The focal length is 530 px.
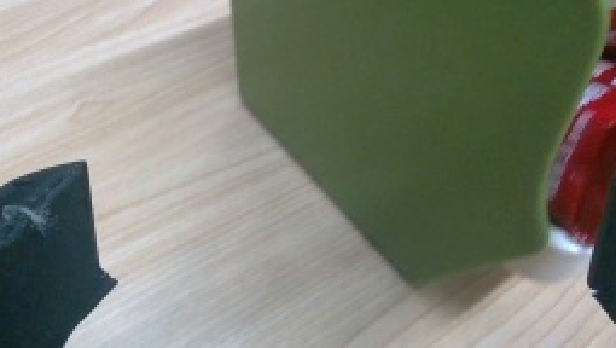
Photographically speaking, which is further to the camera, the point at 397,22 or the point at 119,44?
the point at 119,44

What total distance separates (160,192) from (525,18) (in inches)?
6.13

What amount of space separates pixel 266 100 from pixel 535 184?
126mm

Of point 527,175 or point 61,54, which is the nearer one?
point 527,175

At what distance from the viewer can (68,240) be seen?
0.08 meters

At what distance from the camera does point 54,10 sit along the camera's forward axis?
287mm

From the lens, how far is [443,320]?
0.600 feet

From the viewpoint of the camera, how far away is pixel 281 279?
191 mm

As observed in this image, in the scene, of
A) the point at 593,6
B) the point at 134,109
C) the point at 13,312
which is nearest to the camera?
the point at 13,312

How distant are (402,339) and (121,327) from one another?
0.10m

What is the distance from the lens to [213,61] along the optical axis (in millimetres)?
265

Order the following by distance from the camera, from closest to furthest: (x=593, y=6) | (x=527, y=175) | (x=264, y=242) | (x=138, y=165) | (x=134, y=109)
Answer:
1. (x=593, y=6)
2. (x=527, y=175)
3. (x=264, y=242)
4. (x=138, y=165)
5. (x=134, y=109)

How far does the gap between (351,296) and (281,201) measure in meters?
0.05

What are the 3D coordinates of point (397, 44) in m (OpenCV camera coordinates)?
(0.023, -0.033, 0.135)

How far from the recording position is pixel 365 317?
0.18 meters

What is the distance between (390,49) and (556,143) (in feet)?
0.16

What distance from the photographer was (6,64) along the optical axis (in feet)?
0.85

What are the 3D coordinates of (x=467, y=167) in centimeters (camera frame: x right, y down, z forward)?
(4.0, -0.2, 13.4)

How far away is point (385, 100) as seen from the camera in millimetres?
150

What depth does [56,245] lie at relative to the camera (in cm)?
7.6

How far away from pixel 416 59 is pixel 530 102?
0.107ft

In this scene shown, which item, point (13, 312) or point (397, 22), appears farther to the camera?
point (397, 22)

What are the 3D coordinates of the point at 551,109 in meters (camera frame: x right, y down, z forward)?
(0.048, -0.013, 0.105)
